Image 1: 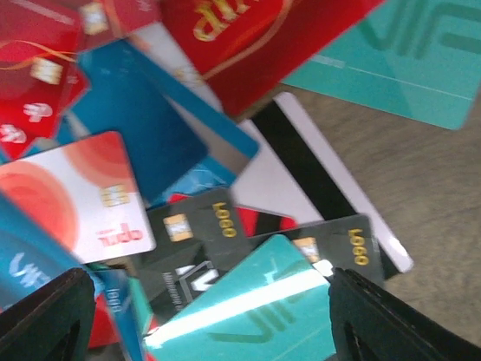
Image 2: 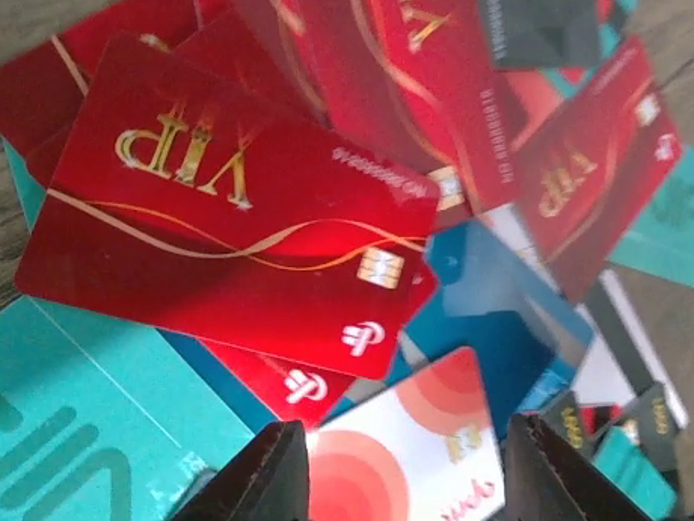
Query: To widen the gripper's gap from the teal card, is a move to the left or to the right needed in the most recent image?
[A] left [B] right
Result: [A] left
